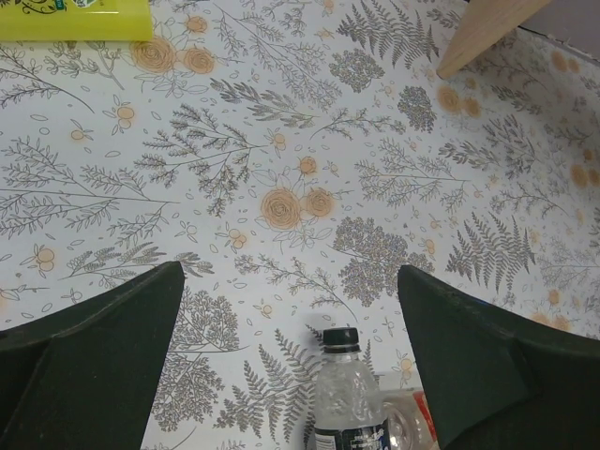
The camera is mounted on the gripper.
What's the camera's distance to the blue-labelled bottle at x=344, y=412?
0.277 metres
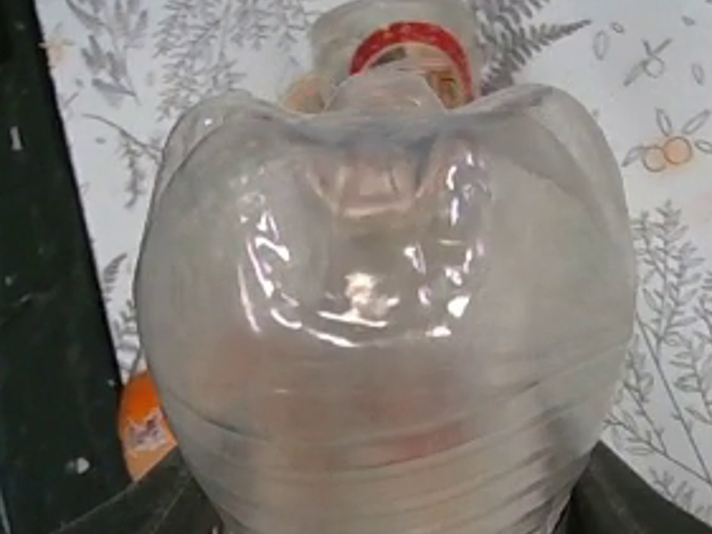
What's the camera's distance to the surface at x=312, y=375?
0.091 metres
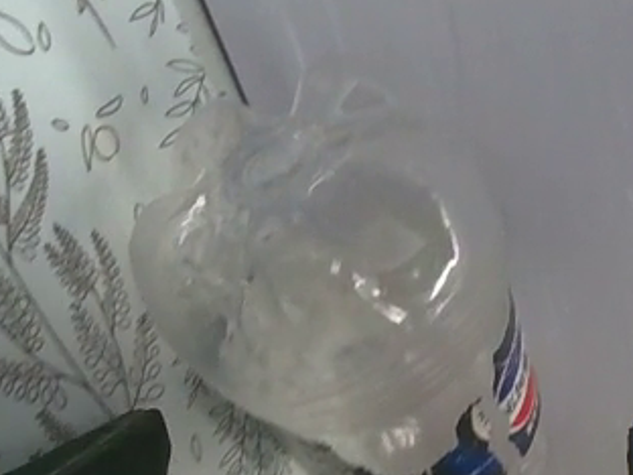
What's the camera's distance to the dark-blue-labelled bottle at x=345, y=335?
0.135 metres
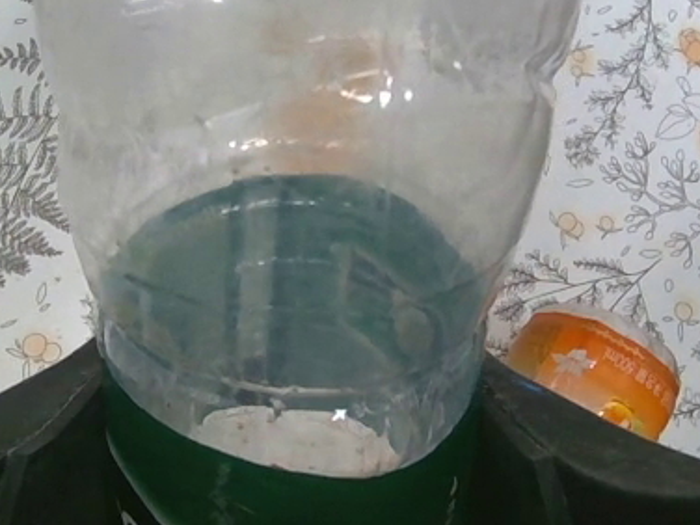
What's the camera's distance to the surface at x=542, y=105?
0.374 metres
